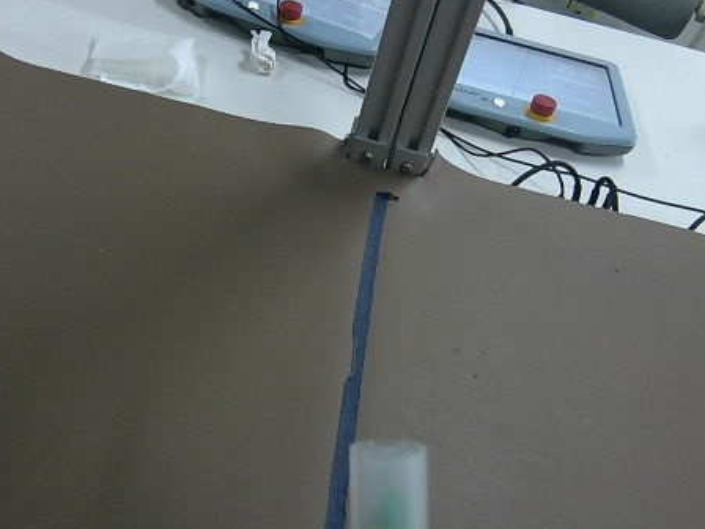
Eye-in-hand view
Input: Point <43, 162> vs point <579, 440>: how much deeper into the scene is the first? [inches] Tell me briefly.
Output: Close to 2.7 inches.
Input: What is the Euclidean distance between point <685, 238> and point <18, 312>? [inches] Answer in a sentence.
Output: That's roughly 20.1 inches.
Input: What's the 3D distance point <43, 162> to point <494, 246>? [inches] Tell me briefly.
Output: About 13.0 inches, straight-line.
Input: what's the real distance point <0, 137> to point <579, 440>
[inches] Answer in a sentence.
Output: The distance is about 17.2 inches.
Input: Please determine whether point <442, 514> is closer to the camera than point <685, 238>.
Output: Yes.
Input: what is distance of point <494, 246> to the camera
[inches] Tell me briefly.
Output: Somewhere near 21.7 inches.
